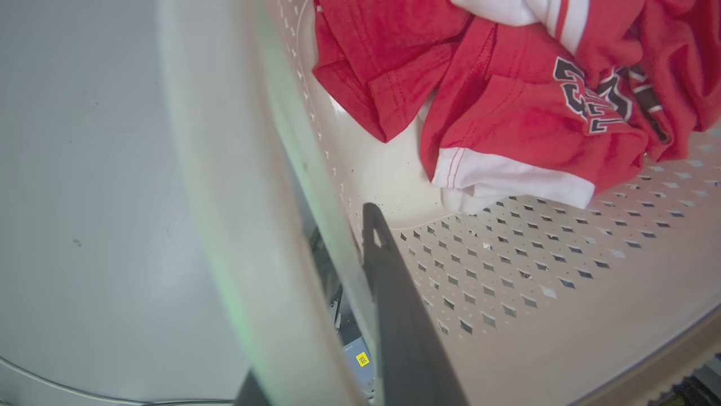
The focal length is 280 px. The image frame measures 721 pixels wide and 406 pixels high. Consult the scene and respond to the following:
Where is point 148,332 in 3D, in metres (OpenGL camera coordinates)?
(-0.370, -0.244, -0.469)

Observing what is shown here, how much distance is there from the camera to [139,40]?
1.188 ft

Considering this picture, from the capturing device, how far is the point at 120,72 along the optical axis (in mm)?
367

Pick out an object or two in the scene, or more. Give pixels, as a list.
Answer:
- wide white handle (220, 169)

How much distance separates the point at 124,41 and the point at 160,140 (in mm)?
137

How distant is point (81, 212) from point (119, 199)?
62 mm

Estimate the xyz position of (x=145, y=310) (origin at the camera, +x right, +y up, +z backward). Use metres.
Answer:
(-0.364, -0.198, -0.455)

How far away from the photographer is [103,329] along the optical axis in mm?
469

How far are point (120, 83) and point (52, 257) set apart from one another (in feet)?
0.99

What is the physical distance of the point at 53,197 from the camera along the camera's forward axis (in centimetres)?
38.8

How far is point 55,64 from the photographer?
344 millimetres

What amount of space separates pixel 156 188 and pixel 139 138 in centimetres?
7.5

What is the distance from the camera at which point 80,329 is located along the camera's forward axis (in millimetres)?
474

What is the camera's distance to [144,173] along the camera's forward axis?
15.86 inches

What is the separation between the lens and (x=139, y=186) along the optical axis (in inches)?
16.01
